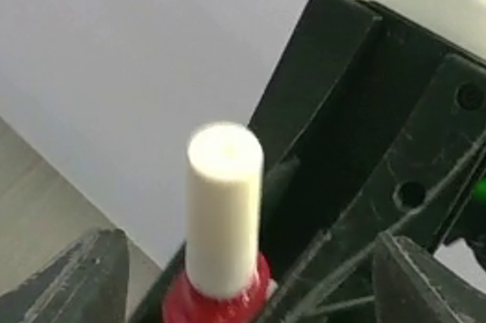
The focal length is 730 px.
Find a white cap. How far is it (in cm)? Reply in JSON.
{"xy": [224, 155], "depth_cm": 14.3}
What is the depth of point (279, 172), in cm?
22.0
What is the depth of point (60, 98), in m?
0.87
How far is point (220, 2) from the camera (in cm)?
77.9
